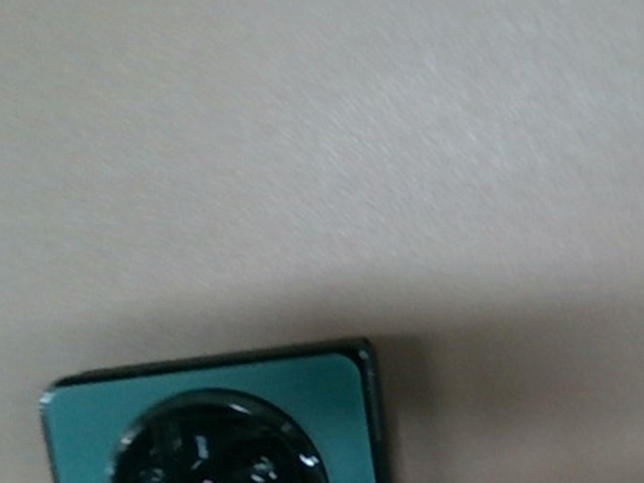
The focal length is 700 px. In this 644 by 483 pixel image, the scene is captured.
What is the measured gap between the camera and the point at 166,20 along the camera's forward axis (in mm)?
158

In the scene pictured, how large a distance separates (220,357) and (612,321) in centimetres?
8.4

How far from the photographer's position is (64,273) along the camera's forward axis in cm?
16.2

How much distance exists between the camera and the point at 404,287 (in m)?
0.149

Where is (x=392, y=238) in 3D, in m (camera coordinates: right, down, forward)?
(0.015, 0.000, 0.150)

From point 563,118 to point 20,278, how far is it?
122mm

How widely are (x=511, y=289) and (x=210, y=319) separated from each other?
0.066 metres

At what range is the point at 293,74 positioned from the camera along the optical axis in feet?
0.503

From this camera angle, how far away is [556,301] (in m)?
0.144

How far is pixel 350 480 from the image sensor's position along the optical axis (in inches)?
5.52

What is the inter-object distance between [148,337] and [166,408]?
1.9 centimetres

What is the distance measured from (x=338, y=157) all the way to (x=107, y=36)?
0.055 m

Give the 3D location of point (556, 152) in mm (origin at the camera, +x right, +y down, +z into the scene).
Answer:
(49, -19, 144)

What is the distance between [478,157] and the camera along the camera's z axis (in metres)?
0.147

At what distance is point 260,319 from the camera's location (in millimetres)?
155

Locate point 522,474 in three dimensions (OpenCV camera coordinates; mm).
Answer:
(44, 51, 145)

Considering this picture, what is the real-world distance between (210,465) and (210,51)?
3.40 inches

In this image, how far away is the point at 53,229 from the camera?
16.2 centimetres
